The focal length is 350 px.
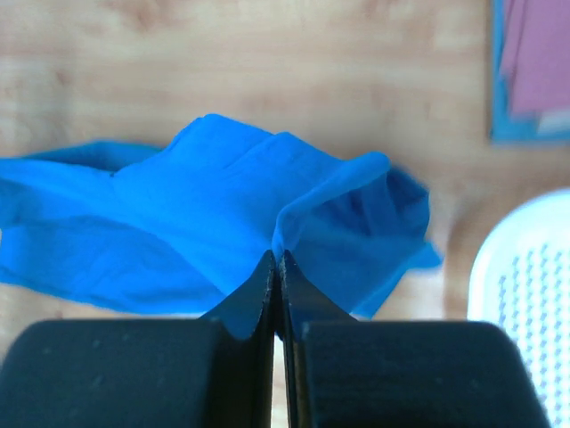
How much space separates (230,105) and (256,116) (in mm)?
38

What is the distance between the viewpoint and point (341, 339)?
0.03 metres

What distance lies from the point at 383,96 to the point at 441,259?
173 mm

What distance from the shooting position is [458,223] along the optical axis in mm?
329

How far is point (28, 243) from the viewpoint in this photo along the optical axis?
506mm

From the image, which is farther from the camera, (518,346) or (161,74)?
(161,74)

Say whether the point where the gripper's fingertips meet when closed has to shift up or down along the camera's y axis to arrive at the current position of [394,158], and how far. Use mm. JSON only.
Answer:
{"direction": "up", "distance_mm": 75}

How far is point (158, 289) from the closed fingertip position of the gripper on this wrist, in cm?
33.2

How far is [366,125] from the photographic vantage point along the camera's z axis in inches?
14.15

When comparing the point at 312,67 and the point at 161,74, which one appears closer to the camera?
the point at 312,67

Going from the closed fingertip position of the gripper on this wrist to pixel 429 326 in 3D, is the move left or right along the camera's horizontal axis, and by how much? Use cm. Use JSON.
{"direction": "right", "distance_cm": 1.6}

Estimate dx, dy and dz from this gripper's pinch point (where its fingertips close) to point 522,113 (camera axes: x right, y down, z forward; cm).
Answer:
(18.9, -9.7, 11.7)

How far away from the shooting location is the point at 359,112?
1.187 feet

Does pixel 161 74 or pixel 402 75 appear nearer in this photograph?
pixel 402 75

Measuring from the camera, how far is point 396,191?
1.109 ft

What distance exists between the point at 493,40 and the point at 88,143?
0.49 m

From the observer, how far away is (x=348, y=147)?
1.198ft

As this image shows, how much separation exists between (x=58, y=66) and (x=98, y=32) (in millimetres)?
85

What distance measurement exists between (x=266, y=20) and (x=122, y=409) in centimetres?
44.0

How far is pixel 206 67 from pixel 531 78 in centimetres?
33.7

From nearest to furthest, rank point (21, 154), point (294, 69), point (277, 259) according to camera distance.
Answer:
point (277, 259) → point (294, 69) → point (21, 154)

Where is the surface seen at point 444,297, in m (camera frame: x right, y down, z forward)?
(0.159, 0.082, 0.332)

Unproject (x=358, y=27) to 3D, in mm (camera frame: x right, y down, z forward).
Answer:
(82, -197, 364)

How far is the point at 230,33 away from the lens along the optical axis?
41.4 cm

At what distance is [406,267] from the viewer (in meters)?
0.31

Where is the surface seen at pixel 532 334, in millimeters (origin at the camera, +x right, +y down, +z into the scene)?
(225, 109, 305)

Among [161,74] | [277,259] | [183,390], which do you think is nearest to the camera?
[183,390]
